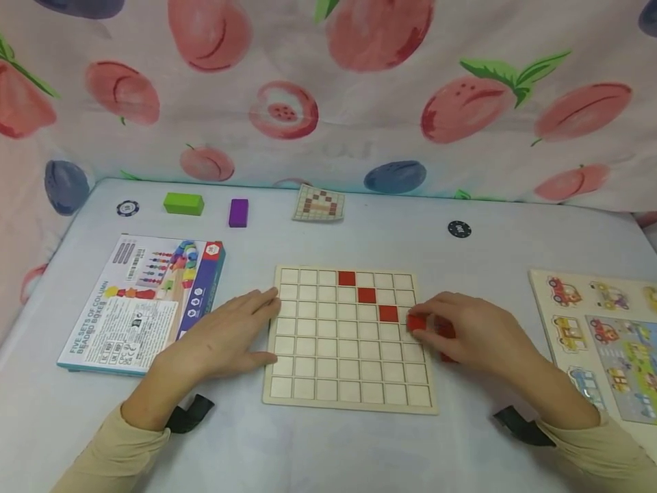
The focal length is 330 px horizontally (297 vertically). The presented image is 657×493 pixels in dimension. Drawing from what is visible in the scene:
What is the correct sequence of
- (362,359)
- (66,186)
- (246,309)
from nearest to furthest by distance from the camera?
(246,309) < (362,359) < (66,186)

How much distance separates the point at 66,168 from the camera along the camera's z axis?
1.680 feet

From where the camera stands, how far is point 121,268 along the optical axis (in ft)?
1.50

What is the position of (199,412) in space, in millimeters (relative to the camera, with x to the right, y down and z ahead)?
(-149, 215, 367)

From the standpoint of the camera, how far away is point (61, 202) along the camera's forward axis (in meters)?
0.50

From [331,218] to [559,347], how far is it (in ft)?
1.27

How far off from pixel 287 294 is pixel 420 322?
195mm

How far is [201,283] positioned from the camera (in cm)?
46.0

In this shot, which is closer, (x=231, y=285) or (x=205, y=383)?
(x=205, y=383)

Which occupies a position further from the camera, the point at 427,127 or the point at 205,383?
the point at 427,127

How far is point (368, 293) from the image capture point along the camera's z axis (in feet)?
1.69

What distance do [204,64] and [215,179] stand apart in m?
0.24

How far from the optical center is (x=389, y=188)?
0.61m

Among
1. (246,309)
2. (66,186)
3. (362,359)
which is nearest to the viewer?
(246,309)

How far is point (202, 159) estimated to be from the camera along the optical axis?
53.7cm

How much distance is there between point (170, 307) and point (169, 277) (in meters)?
0.05

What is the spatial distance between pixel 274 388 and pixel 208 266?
21.1cm

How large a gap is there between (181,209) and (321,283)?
286mm

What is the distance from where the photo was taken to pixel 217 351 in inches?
13.48

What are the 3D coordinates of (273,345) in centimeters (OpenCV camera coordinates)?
(-7.6, 15.3, 45.2)

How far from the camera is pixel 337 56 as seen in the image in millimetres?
383

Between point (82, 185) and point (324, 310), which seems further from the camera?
point (82, 185)

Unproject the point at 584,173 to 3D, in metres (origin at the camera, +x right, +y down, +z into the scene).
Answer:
(0.408, -0.131, 0.582)
